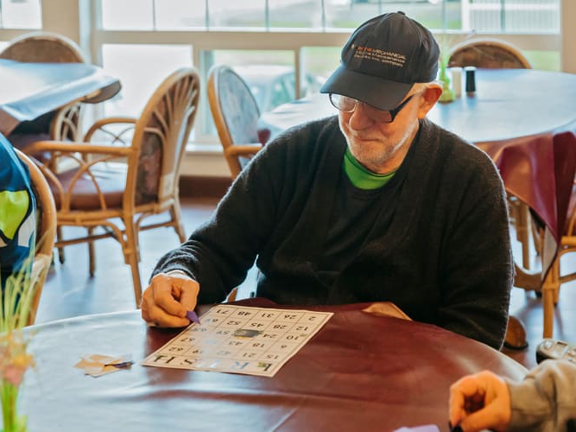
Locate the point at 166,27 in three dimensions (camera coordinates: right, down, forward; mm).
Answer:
(-725, -1125, 5978)

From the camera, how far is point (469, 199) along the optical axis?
181 cm

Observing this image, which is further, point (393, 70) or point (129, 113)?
point (129, 113)

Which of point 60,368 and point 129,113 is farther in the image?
point 129,113

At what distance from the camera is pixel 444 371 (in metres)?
1.38

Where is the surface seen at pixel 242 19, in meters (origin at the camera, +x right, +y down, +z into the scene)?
(-0.27, -1.15, 5.85)

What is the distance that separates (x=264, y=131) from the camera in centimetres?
339

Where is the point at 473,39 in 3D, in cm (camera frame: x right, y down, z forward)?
(93, -88, 496)

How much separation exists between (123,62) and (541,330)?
11.3ft

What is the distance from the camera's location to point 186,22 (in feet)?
19.5

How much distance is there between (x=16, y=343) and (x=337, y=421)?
0.42 m

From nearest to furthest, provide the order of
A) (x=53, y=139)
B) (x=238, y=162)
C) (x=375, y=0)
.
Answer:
(x=238, y=162), (x=53, y=139), (x=375, y=0)

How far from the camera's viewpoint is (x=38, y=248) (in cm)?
215

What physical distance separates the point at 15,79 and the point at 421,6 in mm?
2324

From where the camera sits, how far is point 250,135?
3743 millimetres

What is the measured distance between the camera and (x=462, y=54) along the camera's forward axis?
15.4ft

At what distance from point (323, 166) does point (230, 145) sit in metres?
1.48

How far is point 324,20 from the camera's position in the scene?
225 inches

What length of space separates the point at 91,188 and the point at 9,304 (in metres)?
2.72

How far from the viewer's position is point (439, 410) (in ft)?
4.11

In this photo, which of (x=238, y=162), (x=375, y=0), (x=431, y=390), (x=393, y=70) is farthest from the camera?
(x=375, y=0)

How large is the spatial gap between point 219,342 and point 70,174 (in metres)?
2.67

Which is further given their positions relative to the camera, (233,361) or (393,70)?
(393,70)
